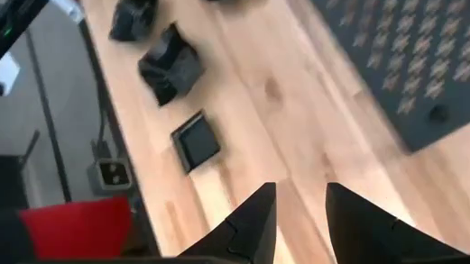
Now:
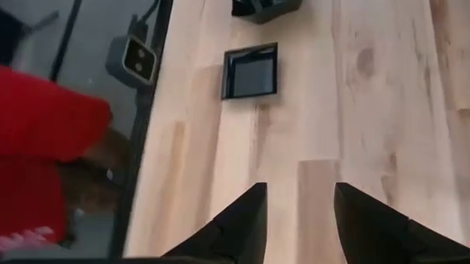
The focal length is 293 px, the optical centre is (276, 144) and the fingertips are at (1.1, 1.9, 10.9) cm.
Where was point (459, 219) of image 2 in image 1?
[390, 182]
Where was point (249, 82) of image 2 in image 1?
[199, 149]
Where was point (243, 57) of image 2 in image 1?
[185, 131]
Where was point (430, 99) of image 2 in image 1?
[330, 97]
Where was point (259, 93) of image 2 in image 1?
[210, 154]
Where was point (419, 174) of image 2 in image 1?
[348, 159]
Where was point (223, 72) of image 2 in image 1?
[177, 151]
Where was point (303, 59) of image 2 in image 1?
[227, 109]
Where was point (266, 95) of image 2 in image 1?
[215, 154]
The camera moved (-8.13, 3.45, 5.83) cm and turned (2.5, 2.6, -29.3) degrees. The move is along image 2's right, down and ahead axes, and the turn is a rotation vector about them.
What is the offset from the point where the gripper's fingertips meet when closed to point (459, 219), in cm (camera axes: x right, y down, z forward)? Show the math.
Match in image 1: (390, 182)
Lens distortion: small
Without the rotation = (390, 182) rotated by (-2.5, -2.6, 29.3) degrees = (341, 241)
Disparity in x = 341 − 459 = -118 px
Pixels from centre = 341 − 276 = 65 px
Depth = (focal length × move right − pixels from centre × move ahead) ÷ disparity = (293 × (-8.13) − 65 × 5.83) ÷ (-118) = (-2382.09 − 378.95) ÷ (-118) = -2761.04 ÷ (-118) = 23.4 cm
Right of the camera ≈ 14.8 cm
Down from the camera ≈ 6.1 cm
From the fingertips = (right, down, depth) − fingertips = (14.8, 6.1, 23.4) − (1.1, 1.9, 10.9) = (13.7, 4.2, 12.5) cm
Between the fingers? no
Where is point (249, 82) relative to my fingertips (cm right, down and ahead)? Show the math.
Match in image 1: (199, 149)
Lens distortion: small
Without the rotation = (199, 149) rotated by (-2.5, -2.6, 29.3) degrees = (190, 119)
Disparity in x = 190 − 249 = -59 px
Pixels from centre = 190 − 276 = -86 px
Depth = (focal length × move right − pixels from centre × move ahead) ÷ disparity = (293 × (-8.13) − (-86) × 5.83) ÷ (-59) = (-2382.09 − (-501.38)) ÷ (-59) = -1880.71 ÷ (-59) = 31.9 cm
Right of the camera = (x − centre x) × depth ÷ focal length = (249 − 276) × 31.9 ÷ 293 = -2.9 cm
Down from the camera = (y − centre y) × depth ÷ focal length = (82 − 144) × 31.9 ÷ 293 = -6.8 cm
From the fingertips = (right, down, depth) − fingertips = (-2.9, -6.8, 31.9) − (1.1, 1.9, 10.9) = (-4.0, -8.7, 21.0) cm
Between the fingers? no
